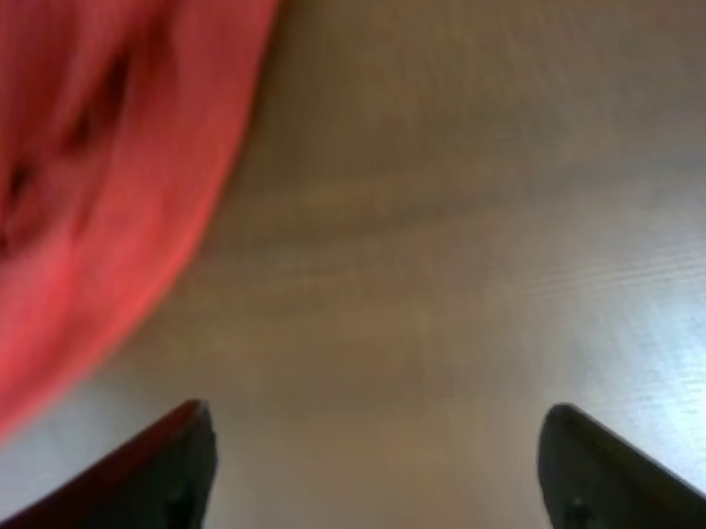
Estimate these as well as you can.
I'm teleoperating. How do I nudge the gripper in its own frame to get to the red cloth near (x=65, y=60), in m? Left 0.105 metres, up 0.053 metres, forward 0.110 metres.
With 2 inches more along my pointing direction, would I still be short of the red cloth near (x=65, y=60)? Yes.
